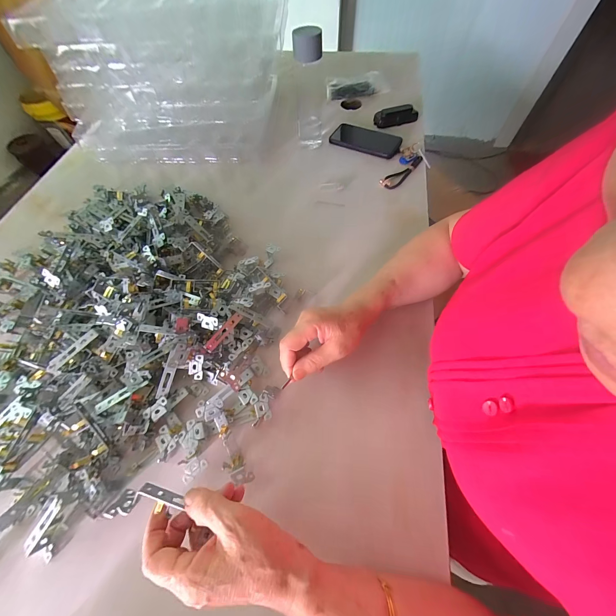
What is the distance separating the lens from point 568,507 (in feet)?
0.546

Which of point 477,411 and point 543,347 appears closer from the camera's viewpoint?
point 543,347

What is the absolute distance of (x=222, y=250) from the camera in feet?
1.616

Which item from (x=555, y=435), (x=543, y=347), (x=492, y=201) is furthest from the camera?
(x=492, y=201)

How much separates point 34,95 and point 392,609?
9.680 ft

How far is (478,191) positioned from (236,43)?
83.47 inches

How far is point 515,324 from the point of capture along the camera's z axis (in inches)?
8.76

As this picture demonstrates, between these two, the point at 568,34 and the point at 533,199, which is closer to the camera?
the point at 533,199

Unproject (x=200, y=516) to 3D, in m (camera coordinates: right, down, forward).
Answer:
(-0.095, 0.185, 0.231)

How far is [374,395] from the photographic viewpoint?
0.379 meters

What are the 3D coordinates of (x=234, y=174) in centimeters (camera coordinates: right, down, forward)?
(-17.2, -31.4, 61.0)

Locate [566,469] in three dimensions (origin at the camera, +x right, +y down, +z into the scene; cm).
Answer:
(16.8, 10.5, 16.9)

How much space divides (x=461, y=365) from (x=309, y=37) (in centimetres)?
61.5

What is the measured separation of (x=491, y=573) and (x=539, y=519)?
253mm

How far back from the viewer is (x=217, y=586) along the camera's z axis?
202 mm

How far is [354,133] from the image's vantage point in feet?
2.177

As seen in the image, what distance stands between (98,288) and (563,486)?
1.840 ft

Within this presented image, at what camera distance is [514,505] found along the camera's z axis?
7.64 inches

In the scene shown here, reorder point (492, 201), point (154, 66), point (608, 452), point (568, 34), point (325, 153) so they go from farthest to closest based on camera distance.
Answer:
point (568, 34), point (325, 153), point (154, 66), point (492, 201), point (608, 452)

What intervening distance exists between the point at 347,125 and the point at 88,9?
22.52 inches

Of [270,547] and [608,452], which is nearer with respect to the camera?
[608,452]

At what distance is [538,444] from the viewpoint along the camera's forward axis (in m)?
0.183

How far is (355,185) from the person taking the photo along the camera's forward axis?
581mm
